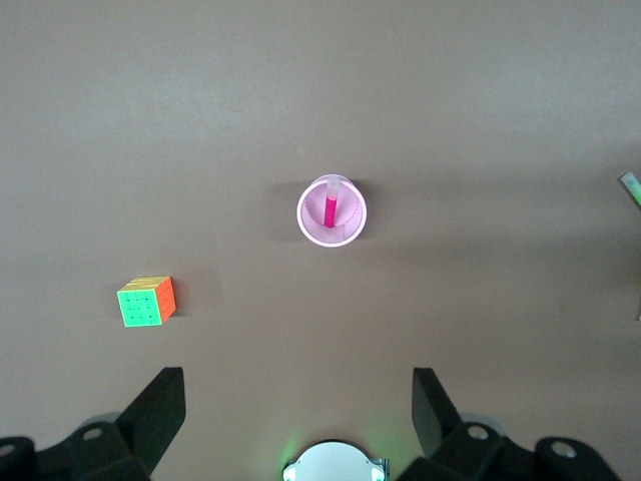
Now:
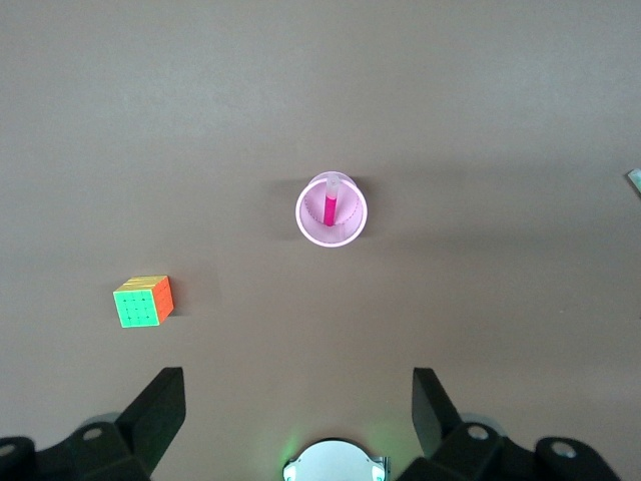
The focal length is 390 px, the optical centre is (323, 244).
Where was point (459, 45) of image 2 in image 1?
[455, 52]
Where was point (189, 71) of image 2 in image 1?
[194, 77]
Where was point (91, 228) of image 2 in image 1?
[96, 229]
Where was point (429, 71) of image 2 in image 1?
[426, 77]
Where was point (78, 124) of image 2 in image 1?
[86, 127]
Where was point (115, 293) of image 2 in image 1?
[119, 292]
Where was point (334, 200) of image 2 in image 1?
[334, 201]
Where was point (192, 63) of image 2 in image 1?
[197, 69]
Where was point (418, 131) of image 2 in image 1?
[416, 135]
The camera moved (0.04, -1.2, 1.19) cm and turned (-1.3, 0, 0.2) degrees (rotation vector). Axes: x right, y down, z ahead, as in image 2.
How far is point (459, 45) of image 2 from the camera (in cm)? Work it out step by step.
Match in image 1: (455, 52)
Lens distortion: small
Without the rotation = (455, 52) rotated by (1.3, 0, -0.2) degrees = (456, 40)
Shift in y = 40 - 45 = -5 px, too small to triangulate
Depth by eye: about 52.0 cm
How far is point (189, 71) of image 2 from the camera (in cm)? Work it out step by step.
Match in image 1: (194, 77)
Lens distortion: small
Without the rotation = (194, 77) rotated by (1.3, 0, -0.2) degrees = (192, 67)
Shift in y = 67 - 71 = -4 px, too small to triangulate
Depth by eye: about 53.7 cm
